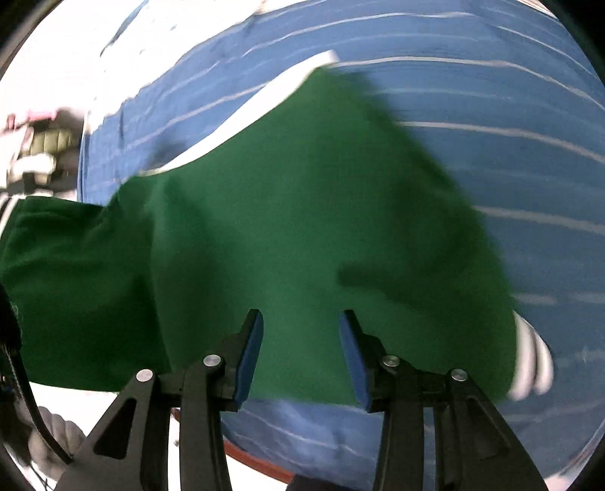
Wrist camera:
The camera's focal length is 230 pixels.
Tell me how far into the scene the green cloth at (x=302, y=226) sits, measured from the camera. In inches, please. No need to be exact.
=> Close to 6 in.
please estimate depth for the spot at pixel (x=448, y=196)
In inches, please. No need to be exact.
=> Close to 4 in.
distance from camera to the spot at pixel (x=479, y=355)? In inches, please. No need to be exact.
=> Somewhere near 4 in.
